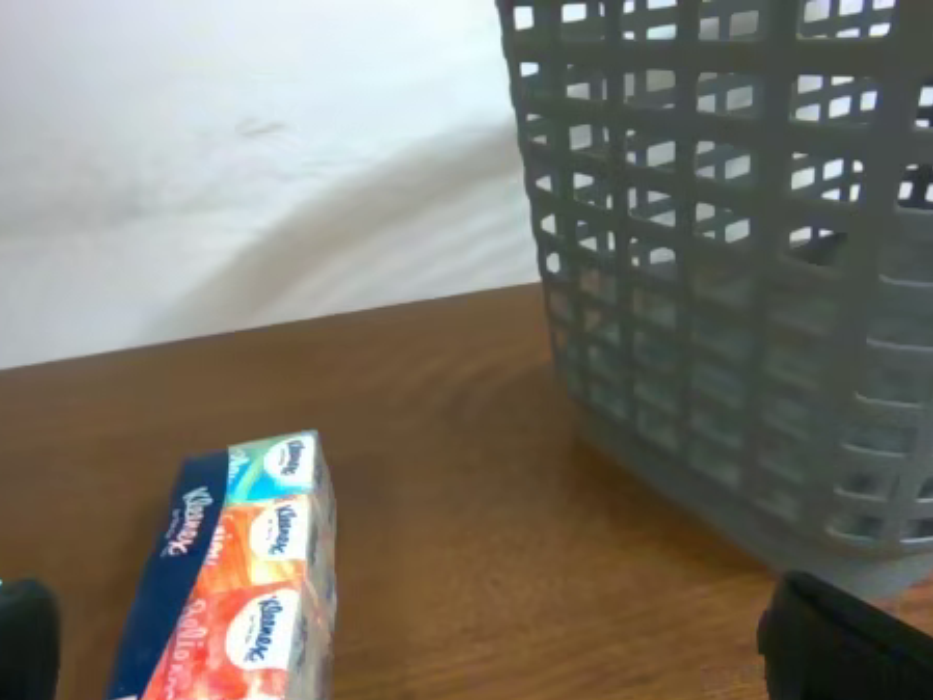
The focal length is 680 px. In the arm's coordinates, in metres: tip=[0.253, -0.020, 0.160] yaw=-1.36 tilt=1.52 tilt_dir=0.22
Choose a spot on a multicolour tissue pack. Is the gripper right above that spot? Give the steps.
Multicolour tissue pack: at (219, 682)
Where the gripper would land: below the image
Offset right in the image ≈ -0.085 m
Offset up in the image ≈ 0.081 m
Image right, in the arm's axes = (cos(yaw), sin(yaw)) = (cos(-1.36), sin(-1.36)) = (0.209, -0.978)
Image up, in the arm's axes = (-sin(yaw), cos(yaw)) = (0.978, 0.209)
Move = offset right · image right + offset up · image up = -0.085 · (0.209, -0.978) + 0.081 · (0.978, 0.209) = (0.061, 0.100) m
Goal = tip + move = (0.253, -0.020) + (0.061, 0.100) = (0.314, 0.080) m
Length of the move = √(0.061² + 0.100²) = 0.117 m
Lined up (within 0.02 m)? 0.117 ≥ 0.02, so no
